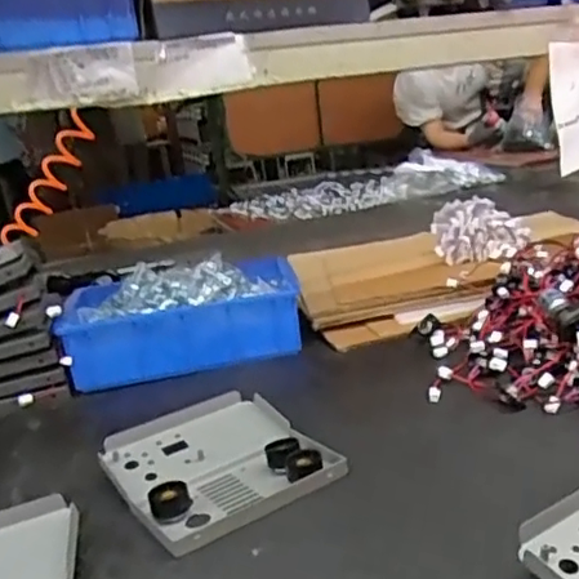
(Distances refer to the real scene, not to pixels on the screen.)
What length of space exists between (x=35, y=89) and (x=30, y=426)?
381 millimetres

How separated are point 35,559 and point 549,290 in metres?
0.549

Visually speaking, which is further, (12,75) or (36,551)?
(12,75)

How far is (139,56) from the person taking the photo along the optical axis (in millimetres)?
882

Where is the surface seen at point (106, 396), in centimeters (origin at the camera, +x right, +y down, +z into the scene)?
(-22.0, 13.2, 93.0)

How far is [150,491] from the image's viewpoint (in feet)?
1.995

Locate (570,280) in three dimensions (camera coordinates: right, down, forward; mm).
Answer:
(315, -10, 786)

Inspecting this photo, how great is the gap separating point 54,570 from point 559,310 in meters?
0.528

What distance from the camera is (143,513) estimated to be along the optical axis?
0.595 m

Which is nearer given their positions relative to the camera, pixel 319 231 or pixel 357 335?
pixel 357 335

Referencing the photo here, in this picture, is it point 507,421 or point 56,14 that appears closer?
point 507,421

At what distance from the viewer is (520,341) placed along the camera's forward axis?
77.9cm

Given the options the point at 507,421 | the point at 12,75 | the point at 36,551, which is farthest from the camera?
the point at 12,75

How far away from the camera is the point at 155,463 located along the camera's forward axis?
2.188ft

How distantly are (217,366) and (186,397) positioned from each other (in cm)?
5.8

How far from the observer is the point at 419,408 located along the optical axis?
2.425 ft

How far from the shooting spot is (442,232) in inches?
43.84

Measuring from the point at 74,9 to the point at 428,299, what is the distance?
1.785 feet

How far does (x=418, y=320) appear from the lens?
92.8 centimetres

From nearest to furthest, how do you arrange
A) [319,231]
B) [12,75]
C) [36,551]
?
[36,551], [12,75], [319,231]

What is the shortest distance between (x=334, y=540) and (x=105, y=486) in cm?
24.1

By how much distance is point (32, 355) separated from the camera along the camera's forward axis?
915mm

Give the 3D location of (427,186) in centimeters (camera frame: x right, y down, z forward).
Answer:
(41.8, -31.0, 217.5)
